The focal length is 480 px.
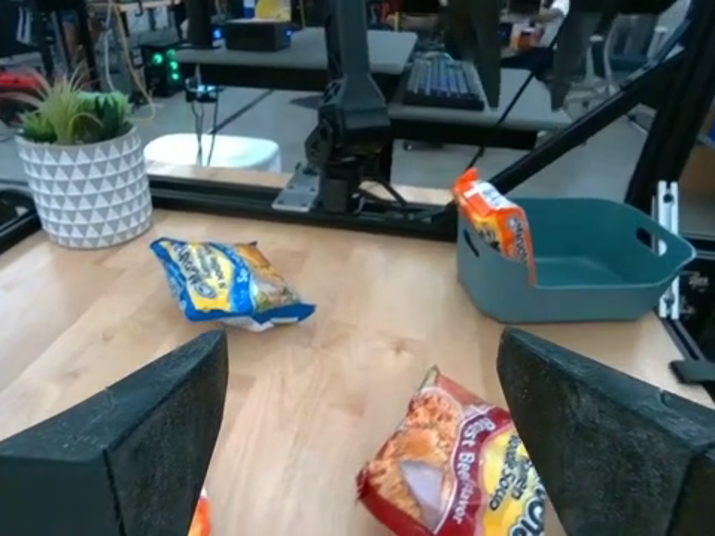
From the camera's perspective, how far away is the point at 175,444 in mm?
75

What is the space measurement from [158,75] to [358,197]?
14.367 feet

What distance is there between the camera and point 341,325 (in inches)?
18.13

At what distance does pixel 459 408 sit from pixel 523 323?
0.628ft

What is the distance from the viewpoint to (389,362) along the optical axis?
0.422m

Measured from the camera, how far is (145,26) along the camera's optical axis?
15.215 feet

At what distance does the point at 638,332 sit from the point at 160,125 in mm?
3722

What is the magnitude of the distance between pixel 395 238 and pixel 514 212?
0.709 ft

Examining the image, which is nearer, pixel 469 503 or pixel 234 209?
pixel 469 503

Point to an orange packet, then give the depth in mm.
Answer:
[493, 228], 433 mm

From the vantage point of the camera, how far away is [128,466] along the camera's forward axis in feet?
0.198

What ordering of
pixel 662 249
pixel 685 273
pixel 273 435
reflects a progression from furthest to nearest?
pixel 685 273, pixel 662 249, pixel 273 435

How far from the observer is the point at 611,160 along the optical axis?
3278 mm

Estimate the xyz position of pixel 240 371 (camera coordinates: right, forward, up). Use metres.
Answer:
(-0.098, 0.396, -0.086)

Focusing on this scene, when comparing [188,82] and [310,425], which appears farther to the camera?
[188,82]

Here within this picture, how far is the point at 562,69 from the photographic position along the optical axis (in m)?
0.313

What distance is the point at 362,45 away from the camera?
562 mm

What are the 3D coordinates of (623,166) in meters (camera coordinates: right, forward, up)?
(1.691, 3.198, 0.651)
